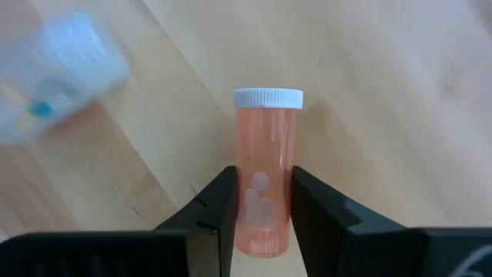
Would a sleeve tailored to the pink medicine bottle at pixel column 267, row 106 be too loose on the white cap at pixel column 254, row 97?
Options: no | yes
yes
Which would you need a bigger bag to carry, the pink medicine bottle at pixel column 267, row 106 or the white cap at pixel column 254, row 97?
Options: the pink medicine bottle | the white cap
the pink medicine bottle
